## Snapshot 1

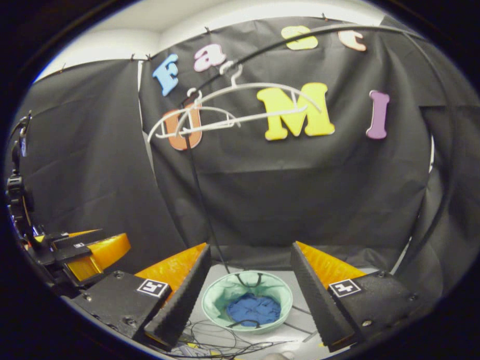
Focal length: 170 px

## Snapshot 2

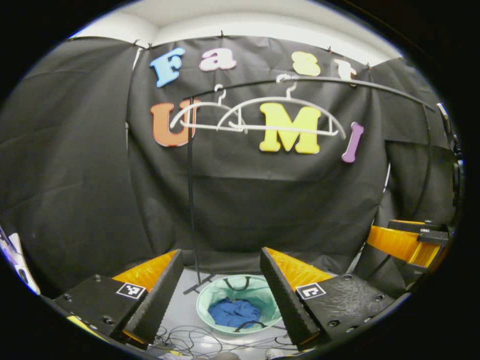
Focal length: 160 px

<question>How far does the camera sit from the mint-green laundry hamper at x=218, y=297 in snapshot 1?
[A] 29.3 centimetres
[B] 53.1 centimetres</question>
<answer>B</answer>
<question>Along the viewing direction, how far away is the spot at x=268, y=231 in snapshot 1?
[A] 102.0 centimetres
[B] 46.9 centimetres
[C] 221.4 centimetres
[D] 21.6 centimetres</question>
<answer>A</answer>
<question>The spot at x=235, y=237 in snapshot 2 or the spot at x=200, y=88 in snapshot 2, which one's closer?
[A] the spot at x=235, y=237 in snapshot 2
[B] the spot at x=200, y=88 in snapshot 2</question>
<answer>B</answer>
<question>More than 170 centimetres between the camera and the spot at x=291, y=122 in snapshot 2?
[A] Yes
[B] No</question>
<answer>B</answer>
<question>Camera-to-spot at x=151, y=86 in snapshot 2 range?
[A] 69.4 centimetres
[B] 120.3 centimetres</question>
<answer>A</answer>
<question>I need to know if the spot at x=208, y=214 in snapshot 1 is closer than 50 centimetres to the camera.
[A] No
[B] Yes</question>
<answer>A</answer>
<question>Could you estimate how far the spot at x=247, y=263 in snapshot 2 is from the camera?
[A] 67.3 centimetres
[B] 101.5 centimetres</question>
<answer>B</answer>
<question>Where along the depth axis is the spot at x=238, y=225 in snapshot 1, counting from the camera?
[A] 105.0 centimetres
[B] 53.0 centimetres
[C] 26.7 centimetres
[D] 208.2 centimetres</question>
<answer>A</answer>
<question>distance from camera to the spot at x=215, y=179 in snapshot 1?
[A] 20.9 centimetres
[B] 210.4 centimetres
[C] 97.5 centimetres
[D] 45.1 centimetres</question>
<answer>C</answer>
